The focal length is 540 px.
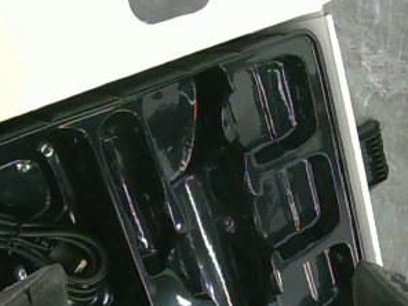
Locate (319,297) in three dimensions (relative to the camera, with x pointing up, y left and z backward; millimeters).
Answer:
(-94, -75, -342)

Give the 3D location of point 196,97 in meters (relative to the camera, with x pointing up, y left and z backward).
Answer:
(0.028, 0.004, -0.286)

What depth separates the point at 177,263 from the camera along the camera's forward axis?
0.277m

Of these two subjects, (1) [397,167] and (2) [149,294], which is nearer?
(2) [149,294]

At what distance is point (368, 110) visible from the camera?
0.425 metres

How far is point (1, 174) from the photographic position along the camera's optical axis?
25.7cm

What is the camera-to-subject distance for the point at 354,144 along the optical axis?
1.073 ft

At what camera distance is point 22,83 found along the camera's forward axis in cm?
21.4

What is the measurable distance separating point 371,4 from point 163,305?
283 mm

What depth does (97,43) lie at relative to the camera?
9.09 inches

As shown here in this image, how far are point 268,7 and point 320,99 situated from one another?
66 mm

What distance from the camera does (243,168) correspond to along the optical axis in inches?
11.67

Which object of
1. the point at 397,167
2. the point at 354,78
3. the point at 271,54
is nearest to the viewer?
the point at 271,54

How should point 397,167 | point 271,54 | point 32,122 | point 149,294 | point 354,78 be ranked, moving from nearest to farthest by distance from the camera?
point 32,122
point 149,294
point 271,54
point 354,78
point 397,167

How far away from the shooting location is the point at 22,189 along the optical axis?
0.867ft

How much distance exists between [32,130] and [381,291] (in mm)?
159

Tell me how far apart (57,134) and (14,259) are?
6.3 cm

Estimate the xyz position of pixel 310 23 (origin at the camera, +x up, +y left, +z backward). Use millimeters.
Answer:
(71, -59, -305)

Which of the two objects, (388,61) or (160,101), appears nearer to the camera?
(160,101)

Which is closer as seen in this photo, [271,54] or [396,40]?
[271,54]

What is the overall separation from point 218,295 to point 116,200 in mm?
101

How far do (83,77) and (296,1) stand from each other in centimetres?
12.7

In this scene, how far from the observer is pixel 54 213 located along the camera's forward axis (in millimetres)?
269
